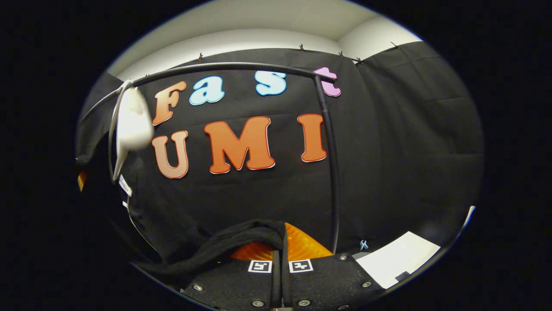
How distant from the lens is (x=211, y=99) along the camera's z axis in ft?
2.298

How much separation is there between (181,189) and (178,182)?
0.194 ft

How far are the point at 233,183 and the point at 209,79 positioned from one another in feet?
2.573

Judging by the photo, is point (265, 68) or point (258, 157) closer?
point (265, 68)

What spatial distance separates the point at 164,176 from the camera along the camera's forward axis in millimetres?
674

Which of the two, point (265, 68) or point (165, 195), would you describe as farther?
point (165, 195)

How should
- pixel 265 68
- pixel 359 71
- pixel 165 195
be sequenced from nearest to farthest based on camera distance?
1. pixel 265 68
2. pixel 165 195
3. pixel 359 71

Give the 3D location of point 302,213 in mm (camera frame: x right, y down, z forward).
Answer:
(149, 374, 767)

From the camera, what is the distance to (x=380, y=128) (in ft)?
2.645

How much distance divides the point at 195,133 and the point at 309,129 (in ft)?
2.201

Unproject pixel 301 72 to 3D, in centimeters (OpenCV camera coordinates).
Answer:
(4.7, -19.2, 21.9)

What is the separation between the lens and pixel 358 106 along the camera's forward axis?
802mm

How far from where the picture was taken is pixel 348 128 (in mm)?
793

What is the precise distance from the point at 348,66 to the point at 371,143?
0.782 metres

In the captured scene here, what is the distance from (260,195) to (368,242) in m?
1.170

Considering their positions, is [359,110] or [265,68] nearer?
[265,68]

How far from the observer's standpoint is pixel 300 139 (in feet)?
2.494

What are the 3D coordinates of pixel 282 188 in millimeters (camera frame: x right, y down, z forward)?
(27, 183, 751)

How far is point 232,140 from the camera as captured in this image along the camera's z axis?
71.5 cm

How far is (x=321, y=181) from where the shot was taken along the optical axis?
30.62 inches

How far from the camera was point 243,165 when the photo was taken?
728 mm

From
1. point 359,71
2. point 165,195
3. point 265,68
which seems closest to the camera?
point 265,68

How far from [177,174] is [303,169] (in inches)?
30.46
